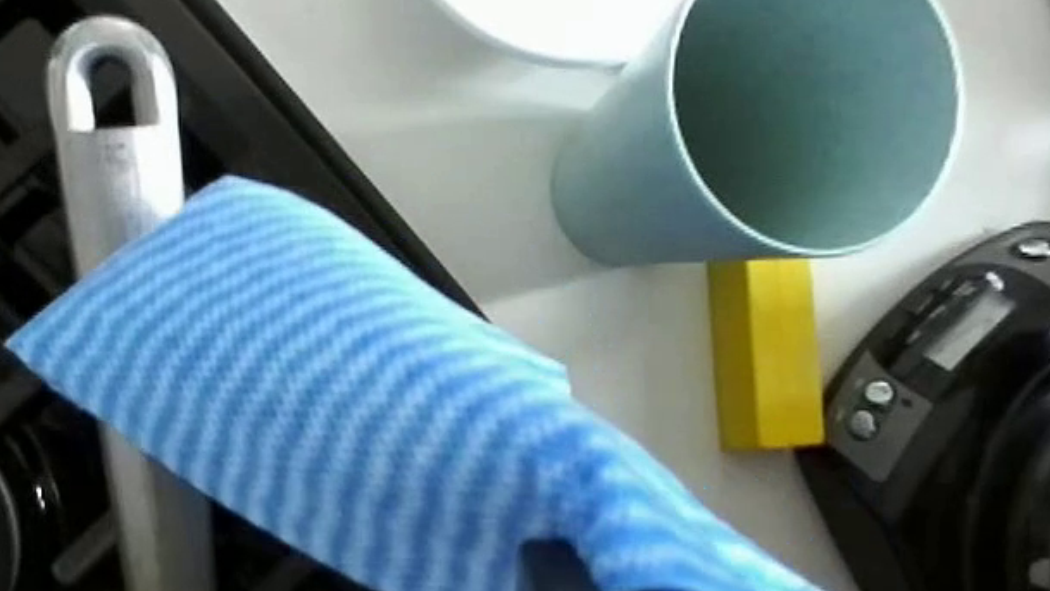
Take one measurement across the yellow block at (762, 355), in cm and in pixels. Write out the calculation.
True size ~ 3.5 cm
Edge pixels: (712, 359), (817, 351)
Size in pixels = sqrt((817 - 712)**2 + (359 - 351)**2) = 105 px
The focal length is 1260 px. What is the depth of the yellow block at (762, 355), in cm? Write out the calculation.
Distance from the camera = focal length * true size / size in pixels = 1260 * 3.5 / 105 = 42.0 cm
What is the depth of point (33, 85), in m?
0.419
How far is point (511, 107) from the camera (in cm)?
45.2
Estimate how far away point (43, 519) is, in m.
0.422
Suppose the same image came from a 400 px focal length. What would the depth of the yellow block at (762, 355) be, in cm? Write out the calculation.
Distance from the camera = focal length * true size / size in pixels = 400 * 3.5 / 105 = 13.3 cm
